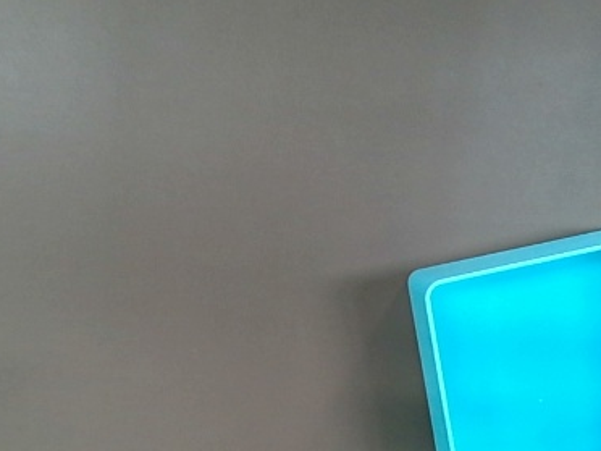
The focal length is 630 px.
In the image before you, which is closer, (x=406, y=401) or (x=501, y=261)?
(x=501, y=261)

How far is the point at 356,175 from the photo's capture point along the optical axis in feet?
1.900

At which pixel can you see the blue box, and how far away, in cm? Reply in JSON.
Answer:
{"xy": [430, 380], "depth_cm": 55.2}

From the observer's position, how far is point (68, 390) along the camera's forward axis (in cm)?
57.8

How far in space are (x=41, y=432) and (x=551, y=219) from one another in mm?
529

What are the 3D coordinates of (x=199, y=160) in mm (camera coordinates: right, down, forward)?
(-91, -57, 567)

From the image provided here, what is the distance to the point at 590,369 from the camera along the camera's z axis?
61.3 centimetres

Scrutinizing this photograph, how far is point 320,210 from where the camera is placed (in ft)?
1.902

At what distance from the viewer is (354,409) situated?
601 mm

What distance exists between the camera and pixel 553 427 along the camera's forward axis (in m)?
0.616

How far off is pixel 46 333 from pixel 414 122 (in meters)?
0.393

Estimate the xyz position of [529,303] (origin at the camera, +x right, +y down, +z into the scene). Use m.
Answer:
(0.217, 0.075, 0.601)

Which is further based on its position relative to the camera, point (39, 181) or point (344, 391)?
point (344, 391)

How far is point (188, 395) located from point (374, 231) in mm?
235

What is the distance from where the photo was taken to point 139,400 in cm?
58.4

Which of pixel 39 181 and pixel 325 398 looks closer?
pixel 39 181

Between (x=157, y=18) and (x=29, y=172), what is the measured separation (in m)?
0.176

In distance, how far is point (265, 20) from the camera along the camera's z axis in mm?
560
